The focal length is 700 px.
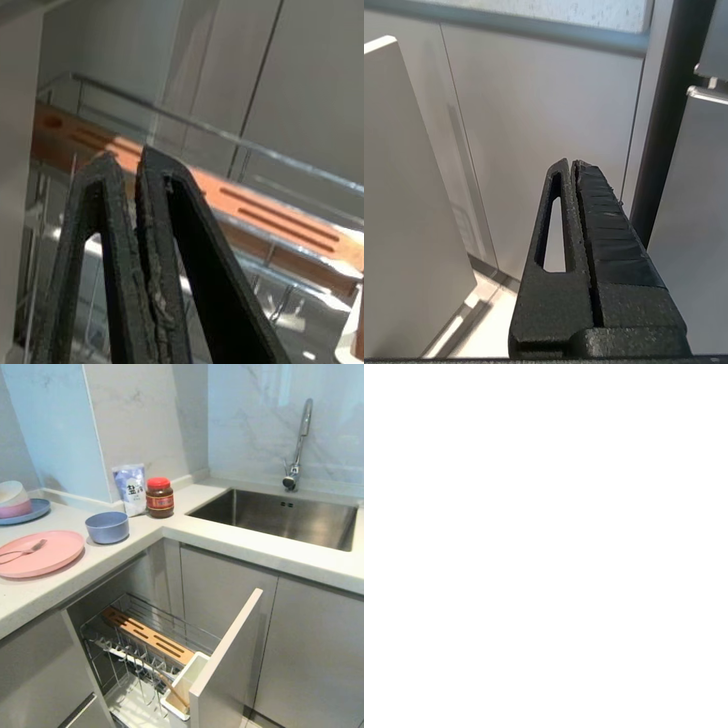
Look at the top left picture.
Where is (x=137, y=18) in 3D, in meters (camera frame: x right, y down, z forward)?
(-0.049, -0.168, 0.724)

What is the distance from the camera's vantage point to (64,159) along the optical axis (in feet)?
2.182

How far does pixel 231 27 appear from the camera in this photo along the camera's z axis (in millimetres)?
767

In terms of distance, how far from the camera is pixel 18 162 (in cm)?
47.9

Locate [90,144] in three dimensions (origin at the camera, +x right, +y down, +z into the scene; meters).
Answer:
(-0.090, -0.035, 0.660)

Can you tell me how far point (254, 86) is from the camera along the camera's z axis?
794 mm

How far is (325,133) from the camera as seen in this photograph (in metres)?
0.791

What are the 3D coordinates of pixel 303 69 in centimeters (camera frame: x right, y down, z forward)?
(12.2, -11.8, 76.3)

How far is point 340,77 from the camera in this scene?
0.754m

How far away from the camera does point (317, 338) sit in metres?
0.627

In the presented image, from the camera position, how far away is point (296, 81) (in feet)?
2.531

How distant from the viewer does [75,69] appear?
0.778 metres
